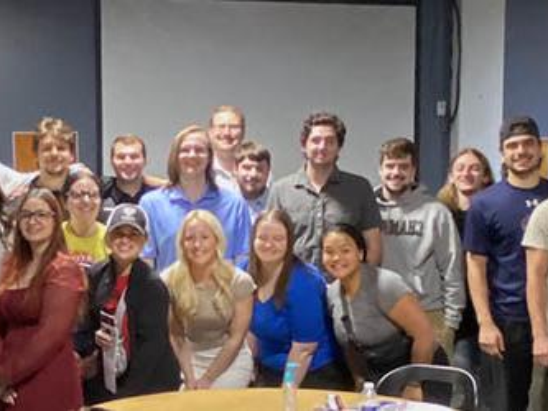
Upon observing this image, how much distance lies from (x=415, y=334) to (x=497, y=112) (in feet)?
10.8

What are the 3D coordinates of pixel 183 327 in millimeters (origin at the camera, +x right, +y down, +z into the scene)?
(-308, 416, 3393)

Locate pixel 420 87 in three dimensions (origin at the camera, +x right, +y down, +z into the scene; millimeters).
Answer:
(910, -739, 6436)

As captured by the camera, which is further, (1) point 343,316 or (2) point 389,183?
(2) point 389,183

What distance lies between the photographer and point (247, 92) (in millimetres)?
6062

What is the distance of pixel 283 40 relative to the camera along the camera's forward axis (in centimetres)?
611

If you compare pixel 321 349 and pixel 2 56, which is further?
pixel 2 56

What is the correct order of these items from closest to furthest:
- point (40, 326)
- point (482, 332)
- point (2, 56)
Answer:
point (40, 326) → point (482, 332) → point (2, 56)

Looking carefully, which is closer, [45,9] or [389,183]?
[389,183]

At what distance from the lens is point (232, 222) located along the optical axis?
3916 millimetres

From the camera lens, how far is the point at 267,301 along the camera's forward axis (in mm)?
3439

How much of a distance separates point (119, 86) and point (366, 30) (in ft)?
5.21

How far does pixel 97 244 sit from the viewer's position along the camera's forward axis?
11.9ft

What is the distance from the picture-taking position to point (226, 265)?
11.1 ft

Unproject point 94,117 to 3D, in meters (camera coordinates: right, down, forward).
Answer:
(-1.05, -0.51, 5.80)

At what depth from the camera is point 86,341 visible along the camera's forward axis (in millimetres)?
3313

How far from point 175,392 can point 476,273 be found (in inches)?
51.7

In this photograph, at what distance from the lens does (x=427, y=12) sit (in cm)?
640

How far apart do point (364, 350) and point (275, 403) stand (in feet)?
2.16

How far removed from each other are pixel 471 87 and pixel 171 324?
359cm

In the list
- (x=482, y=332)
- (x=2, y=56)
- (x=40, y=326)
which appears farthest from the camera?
(x=2, y=56)

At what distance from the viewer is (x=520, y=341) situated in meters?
3.88

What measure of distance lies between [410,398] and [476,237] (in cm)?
76
